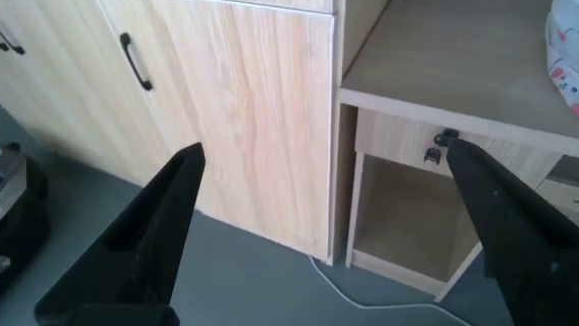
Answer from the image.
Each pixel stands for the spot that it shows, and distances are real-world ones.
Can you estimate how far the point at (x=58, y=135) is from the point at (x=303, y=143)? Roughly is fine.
~93 cm.
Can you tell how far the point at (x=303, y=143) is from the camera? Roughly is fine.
~64 cm.
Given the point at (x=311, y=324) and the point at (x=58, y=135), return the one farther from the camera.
The point at (x=58, y=135).
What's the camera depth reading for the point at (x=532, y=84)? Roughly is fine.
~49 cm.
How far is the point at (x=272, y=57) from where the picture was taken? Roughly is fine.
~52 cm.
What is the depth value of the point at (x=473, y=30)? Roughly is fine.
~58 cm.
